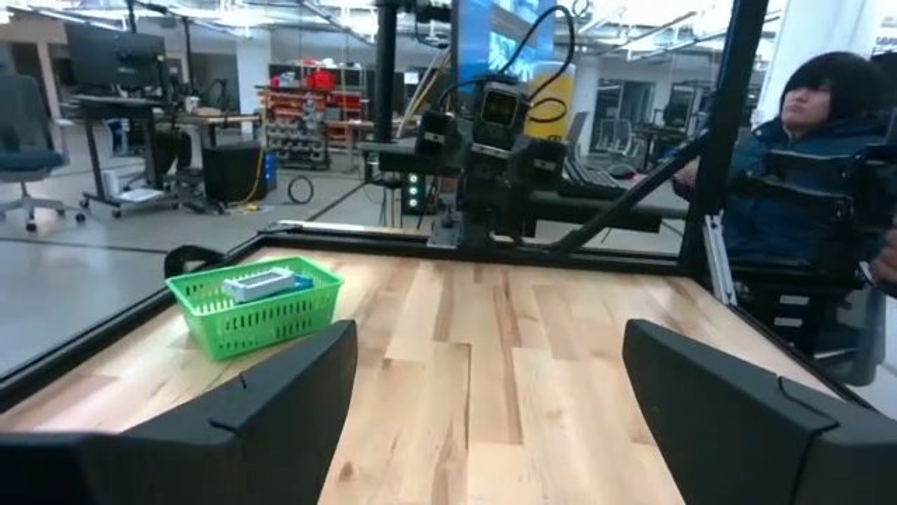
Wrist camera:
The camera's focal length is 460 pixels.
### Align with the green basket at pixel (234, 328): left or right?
Left.

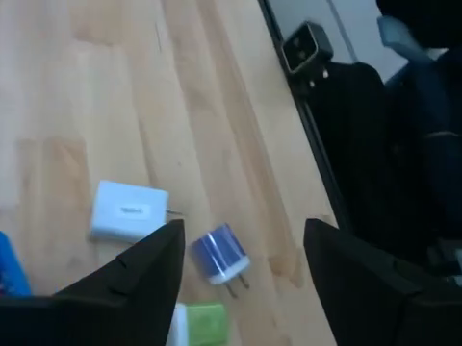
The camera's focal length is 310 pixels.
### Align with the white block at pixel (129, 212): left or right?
Left.

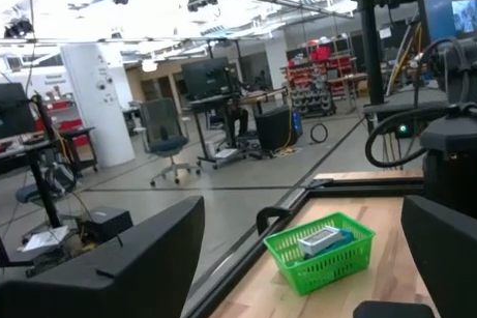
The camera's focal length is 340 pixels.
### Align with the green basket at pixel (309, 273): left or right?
Right.

